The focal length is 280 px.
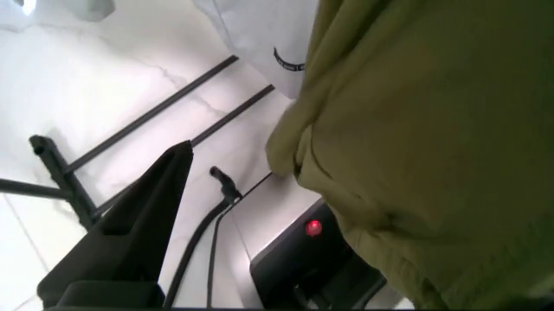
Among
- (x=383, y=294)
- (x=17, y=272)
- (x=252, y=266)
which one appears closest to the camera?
(x=383, y=294)

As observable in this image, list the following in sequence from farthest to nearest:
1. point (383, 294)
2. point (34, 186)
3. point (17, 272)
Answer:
point (17, 272) > point (34, 186) > point (383, 294)

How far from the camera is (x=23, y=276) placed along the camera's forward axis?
2.214ft

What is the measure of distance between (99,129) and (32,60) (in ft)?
1.012

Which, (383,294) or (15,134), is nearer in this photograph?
(383,294)

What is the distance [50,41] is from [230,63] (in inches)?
21.33

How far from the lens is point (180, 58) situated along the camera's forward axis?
837 millimetres

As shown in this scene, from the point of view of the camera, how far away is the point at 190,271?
0.695 meters

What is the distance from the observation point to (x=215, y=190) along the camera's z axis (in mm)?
748

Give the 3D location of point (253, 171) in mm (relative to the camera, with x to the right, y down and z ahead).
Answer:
(-56, 41, 765)

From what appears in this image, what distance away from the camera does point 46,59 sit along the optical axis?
2.687ft

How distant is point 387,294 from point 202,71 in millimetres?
755

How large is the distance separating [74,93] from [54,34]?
8.43 inches

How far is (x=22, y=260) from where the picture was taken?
68.3cm

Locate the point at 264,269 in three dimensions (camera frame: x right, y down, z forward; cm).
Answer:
(-1.6, 19.0, 47.0)

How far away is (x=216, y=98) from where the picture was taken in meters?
0.810

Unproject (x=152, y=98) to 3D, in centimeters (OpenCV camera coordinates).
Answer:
(-34.5, -16.4, 80.2)

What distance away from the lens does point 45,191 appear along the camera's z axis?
606mm

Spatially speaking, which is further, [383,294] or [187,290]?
[187,290]

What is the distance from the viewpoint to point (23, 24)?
840 millimetres

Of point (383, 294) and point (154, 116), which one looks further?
point (154, 116)

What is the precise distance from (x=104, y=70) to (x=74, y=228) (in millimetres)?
449

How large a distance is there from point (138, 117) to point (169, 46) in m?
0.242
